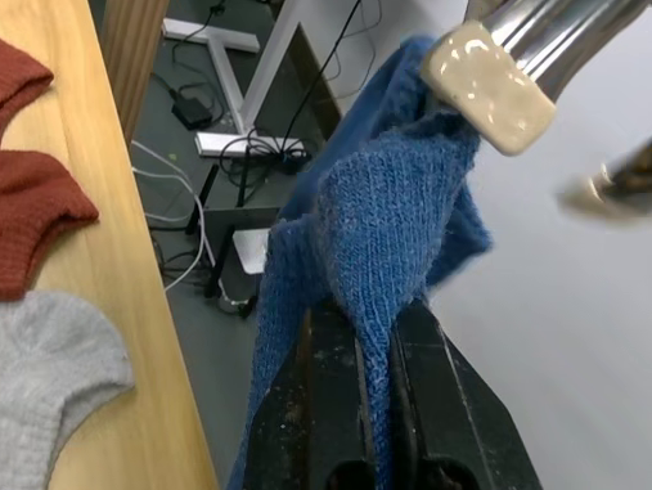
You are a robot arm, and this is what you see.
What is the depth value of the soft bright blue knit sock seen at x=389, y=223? 8.5 cm
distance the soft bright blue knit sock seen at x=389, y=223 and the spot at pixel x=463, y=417 3.4 cm
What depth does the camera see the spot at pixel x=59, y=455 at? 20.2 cm
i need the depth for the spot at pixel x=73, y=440 20.7 cm
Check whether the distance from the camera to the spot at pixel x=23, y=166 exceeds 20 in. no
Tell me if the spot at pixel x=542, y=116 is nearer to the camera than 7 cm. no
